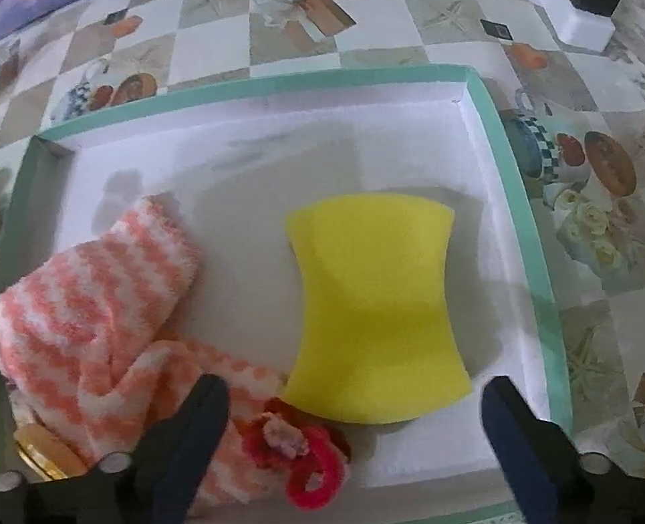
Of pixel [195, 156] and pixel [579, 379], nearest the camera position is pixel [579, 379].
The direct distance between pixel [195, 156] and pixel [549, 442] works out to 231 mm.
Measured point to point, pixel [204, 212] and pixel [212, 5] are 210 mm apart.
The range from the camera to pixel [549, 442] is 73 mm.
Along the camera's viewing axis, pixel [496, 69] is 252 mm out.
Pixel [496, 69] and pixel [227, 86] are 185 mm apart.
